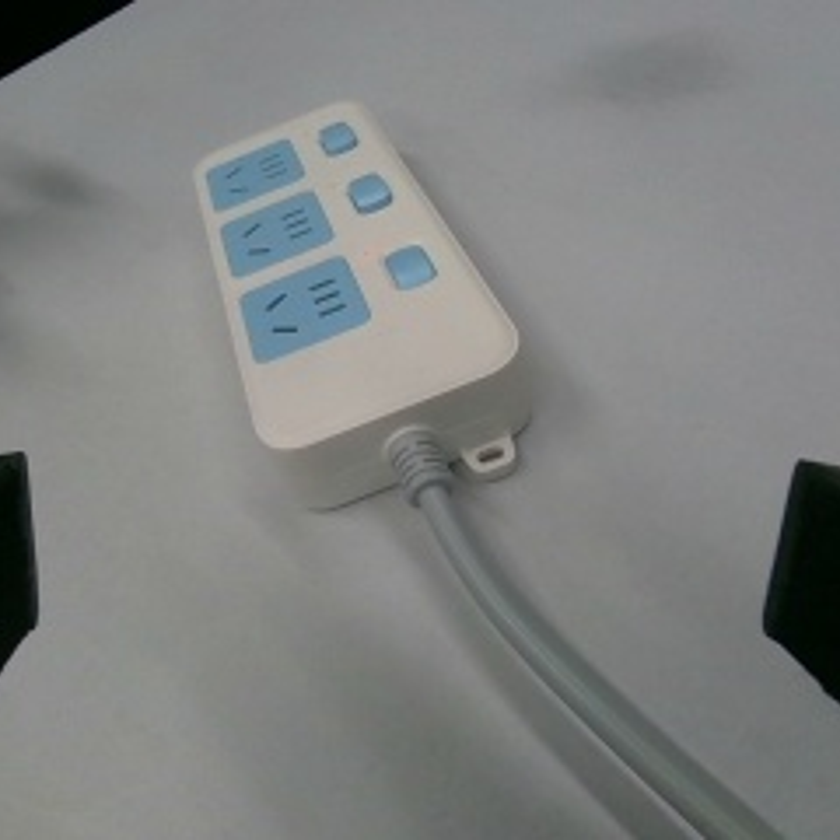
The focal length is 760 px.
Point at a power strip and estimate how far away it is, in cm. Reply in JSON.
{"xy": [369, 327], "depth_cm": 20.4}
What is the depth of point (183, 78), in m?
0.434
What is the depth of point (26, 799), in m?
0.179
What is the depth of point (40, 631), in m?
0.209
